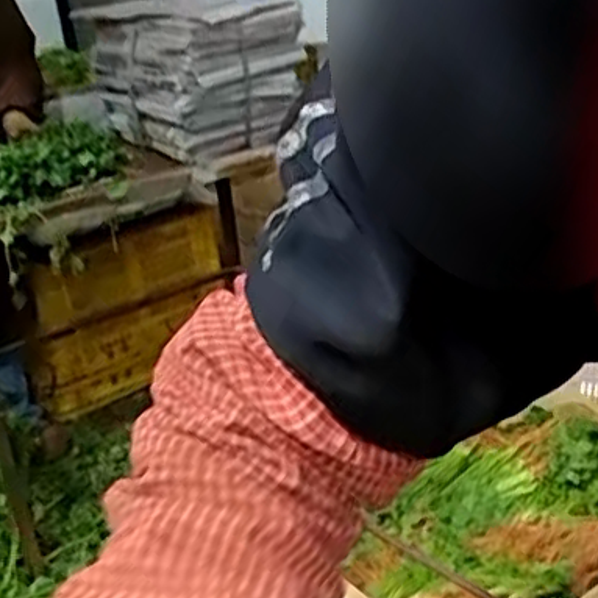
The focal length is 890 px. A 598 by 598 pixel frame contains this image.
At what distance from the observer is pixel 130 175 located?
158.6cm

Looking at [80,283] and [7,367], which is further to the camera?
[7,367]

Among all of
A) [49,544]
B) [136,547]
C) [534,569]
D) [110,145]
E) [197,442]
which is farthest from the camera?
[49,544]

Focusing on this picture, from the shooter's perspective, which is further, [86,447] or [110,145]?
[86,447]

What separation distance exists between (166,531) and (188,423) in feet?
0.157

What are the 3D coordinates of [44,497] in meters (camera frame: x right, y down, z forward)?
(-0.512, 0.400, 1.811)

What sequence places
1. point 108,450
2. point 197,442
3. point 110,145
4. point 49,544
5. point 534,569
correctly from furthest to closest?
point 108,450
point 49,544
point 110,145
point 534,569
point 197,442

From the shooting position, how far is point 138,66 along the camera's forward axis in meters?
1.543

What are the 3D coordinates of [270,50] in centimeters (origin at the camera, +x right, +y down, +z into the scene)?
(-4.9, -43.7, 160.6)

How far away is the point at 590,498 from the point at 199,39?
37.77 inches

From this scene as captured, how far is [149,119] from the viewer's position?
1574 mm

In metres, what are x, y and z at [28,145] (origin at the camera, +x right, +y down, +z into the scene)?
(-0.433, -0.245, 1.478)

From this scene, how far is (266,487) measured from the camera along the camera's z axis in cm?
34.6

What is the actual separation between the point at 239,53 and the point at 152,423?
4.218 ft

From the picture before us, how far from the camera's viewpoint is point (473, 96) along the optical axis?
296mm

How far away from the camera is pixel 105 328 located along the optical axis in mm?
2218

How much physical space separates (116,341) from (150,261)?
28.8 centimetres

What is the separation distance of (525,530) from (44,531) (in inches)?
45.31

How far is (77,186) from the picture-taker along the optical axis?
149.2 cm

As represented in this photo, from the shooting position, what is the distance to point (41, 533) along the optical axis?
176.6cm

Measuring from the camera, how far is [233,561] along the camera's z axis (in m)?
0.319

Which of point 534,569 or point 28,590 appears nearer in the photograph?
point 534,569

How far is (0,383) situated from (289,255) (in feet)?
6.288
